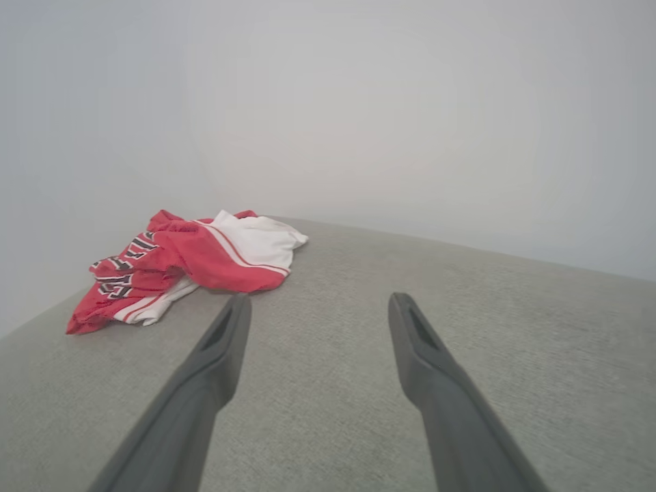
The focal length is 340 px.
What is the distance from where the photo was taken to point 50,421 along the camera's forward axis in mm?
268

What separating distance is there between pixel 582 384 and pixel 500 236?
0.325 m

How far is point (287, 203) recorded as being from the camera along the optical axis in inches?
28.85

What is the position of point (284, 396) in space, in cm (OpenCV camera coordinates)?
(-3.2, 11.0, 24.4)

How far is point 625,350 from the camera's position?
24.2 cm

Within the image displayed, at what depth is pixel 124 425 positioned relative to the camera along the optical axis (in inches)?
9.77

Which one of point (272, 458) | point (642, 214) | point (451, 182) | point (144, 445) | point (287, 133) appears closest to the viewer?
point (144, 445)

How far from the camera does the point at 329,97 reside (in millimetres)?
574

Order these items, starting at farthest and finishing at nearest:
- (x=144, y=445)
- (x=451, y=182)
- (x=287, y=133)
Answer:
1. (x=287, y=133)
2. (x=451, y=182)
3. (x=144, y=445)

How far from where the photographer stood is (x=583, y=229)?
448 mm

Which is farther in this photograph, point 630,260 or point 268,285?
point 630,260

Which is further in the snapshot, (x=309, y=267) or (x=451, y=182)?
(x=451, y=182)

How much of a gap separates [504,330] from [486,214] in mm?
285

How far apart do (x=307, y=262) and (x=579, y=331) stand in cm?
26.7

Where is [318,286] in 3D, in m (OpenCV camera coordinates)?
(-0.011, 0.043, 0.357)

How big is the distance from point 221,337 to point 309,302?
253mm

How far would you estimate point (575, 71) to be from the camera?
0.383 metres

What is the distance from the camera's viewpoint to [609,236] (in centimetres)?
43.5

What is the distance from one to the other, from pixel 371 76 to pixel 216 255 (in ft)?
1.197

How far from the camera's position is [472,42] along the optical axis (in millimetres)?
426

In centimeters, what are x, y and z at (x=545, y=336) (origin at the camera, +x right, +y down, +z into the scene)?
(16.6, 6.9, 26.2)

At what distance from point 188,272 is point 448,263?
0.278 meters

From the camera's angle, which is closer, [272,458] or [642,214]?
[272,458]
